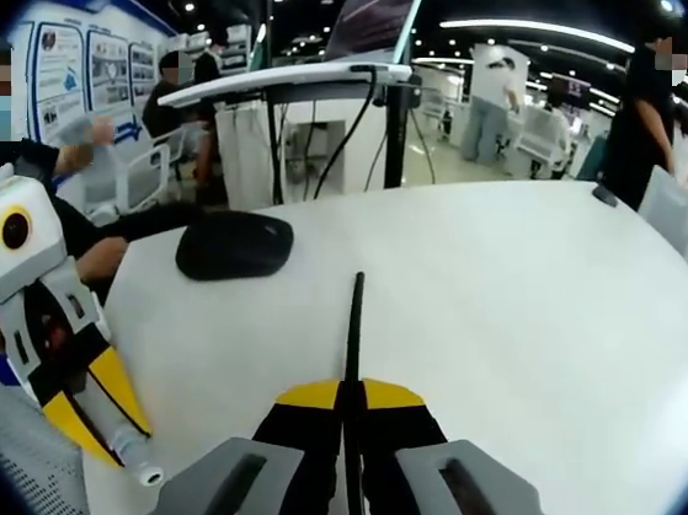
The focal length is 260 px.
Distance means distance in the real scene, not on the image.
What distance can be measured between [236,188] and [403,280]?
1.230m

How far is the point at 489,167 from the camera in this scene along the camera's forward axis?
9.929ft

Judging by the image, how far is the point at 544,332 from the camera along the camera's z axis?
0.475 ft

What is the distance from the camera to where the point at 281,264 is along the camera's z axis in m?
0.192

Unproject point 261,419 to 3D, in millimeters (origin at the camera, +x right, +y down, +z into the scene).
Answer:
(-41, 82, 108)

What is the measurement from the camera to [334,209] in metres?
0.275

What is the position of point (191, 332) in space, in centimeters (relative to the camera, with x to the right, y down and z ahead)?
(-10.0, 5.0, 14.6)

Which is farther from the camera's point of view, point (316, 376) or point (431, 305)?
point (431, 305)

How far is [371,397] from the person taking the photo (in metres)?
0.086

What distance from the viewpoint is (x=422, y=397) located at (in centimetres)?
12.0

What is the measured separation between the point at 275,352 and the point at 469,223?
0.234 m

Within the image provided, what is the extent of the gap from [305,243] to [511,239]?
0.216 m

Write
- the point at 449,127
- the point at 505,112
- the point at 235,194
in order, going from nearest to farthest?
the point at 235,194 → the point at 505,112 → the point at 449,127

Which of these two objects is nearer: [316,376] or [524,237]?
[316,376]

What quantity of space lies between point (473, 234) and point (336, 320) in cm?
17.2

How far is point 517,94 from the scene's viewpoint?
2361 mm

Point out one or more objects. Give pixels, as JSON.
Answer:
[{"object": "thin black cable", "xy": [357, 317]}]

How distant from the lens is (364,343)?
0.485 feet
